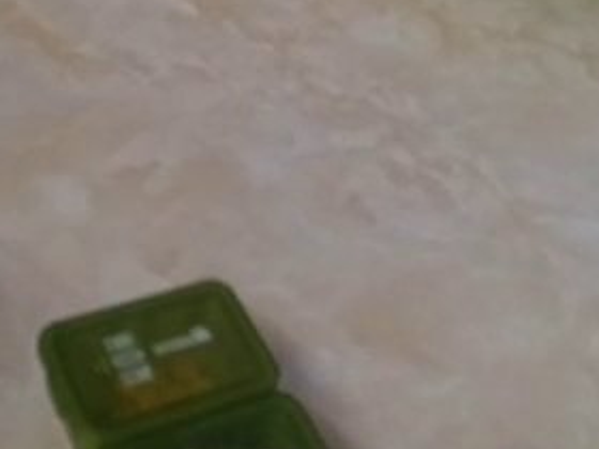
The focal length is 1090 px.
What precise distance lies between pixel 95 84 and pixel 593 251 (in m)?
0.14

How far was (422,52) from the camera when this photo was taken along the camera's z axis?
1.072ft

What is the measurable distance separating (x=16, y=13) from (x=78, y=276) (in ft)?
0.36

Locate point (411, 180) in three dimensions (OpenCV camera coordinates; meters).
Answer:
(0.029, -0.011, 0.283)

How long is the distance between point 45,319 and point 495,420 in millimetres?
100

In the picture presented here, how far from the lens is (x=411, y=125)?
0.30m

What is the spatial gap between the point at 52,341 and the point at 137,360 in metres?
0.02

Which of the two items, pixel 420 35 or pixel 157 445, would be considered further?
pixel 420 35

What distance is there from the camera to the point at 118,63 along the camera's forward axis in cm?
30.4

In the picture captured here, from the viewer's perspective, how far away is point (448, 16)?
343 millimetres

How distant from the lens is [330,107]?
0.30 m

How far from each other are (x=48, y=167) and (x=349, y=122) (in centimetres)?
8.3

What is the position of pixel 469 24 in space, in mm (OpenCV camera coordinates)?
(54, -63, 341)

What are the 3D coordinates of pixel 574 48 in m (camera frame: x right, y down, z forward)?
(0.087, -0.056, 0.339)

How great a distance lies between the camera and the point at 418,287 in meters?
0.26

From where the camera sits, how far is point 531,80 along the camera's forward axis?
323 mm

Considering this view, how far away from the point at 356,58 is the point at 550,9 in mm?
78

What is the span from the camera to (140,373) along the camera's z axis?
0.20 meters

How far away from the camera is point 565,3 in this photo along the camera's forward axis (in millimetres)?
360
